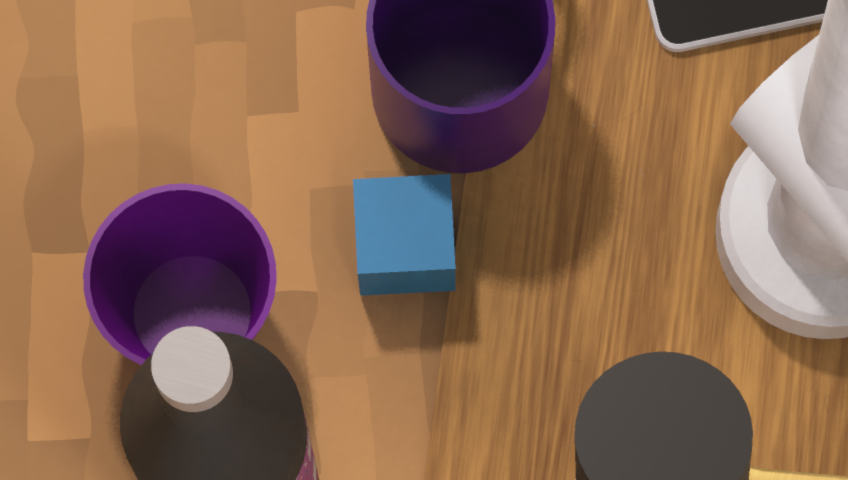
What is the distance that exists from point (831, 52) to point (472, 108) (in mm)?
283

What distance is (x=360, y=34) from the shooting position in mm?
1626

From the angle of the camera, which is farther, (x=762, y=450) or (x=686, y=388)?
(x=762, y=450)

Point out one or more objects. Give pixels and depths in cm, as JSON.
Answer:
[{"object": "bottle", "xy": [215, 412], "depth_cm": 130.7}]

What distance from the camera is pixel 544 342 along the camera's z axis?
1.587 meters

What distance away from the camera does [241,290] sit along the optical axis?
5.224ft

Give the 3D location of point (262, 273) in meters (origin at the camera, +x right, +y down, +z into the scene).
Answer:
(-0.074, 0.015, 1.541)

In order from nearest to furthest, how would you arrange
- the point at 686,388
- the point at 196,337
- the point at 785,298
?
the point at 686,388
the point at 196,337
the point at 785,298

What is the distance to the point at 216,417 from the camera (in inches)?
51.78

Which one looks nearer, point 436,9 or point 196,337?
point 196,337

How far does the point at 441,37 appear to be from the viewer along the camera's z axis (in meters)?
1.619

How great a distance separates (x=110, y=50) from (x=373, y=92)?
0.447 ft

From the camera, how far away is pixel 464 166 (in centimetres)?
159.4

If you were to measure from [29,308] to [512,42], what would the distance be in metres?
0.263

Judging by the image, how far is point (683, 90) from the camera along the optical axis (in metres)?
1.616

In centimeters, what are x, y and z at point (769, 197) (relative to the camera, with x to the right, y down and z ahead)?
(15.9, -2.0, 155.4)

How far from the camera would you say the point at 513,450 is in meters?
1.575

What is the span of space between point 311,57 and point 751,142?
10.78 inches
